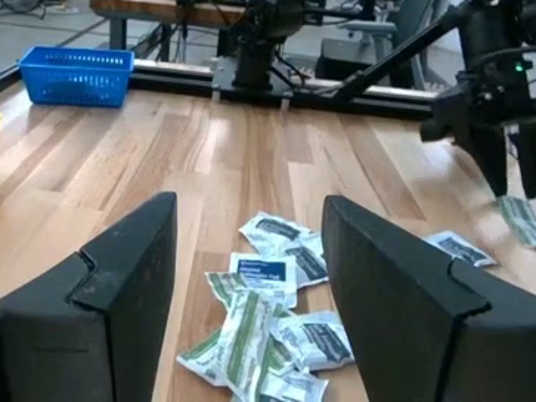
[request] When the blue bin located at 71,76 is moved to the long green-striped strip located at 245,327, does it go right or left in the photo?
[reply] right
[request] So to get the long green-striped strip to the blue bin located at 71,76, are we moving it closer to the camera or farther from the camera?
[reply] farther
